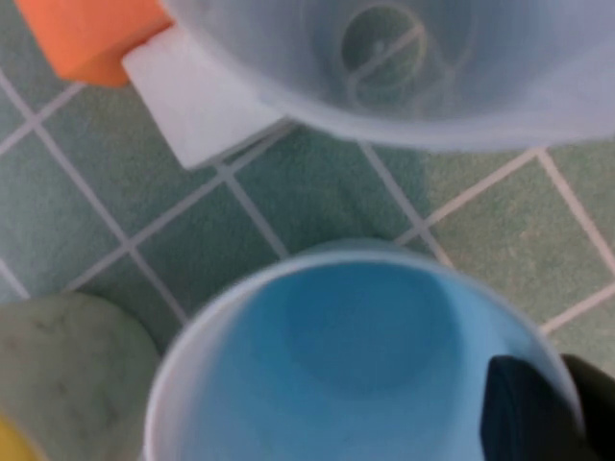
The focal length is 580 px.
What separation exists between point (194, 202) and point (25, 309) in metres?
0.054

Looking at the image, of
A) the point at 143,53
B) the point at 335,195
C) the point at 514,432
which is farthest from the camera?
the point at 335,195

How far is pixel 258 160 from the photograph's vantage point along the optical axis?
6.72 inches

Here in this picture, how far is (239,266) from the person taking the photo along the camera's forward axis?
6.98 inches

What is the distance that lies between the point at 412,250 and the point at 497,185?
0.097ft

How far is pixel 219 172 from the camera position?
0.172 m

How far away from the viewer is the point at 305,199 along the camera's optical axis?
0.561 ft

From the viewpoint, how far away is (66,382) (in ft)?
0.464

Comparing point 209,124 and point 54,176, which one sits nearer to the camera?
point 209,124

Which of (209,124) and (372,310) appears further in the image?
(372,310)

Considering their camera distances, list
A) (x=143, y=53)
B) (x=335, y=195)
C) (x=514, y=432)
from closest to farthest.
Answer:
1. (x=514, y=432)
2. (x=143, y=53)
3. (x=335, y=195)

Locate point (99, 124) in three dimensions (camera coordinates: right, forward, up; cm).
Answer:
(-5.9, 17.2, 3.4)

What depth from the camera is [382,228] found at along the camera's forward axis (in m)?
0.171

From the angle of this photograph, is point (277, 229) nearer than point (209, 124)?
No

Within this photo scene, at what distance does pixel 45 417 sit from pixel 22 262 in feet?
0.230

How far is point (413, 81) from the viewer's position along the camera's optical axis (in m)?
0.172

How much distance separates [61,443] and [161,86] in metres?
0.088

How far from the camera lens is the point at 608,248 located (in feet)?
0.538

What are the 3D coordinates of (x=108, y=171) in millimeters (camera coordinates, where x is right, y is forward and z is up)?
(-57, 174, 20)

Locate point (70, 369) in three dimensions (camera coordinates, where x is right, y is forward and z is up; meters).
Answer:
(-0.057, 0.146, -0.033)

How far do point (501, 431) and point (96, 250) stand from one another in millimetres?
129

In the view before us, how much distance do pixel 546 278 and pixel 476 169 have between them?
3.7 cm

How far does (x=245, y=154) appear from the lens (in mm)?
171
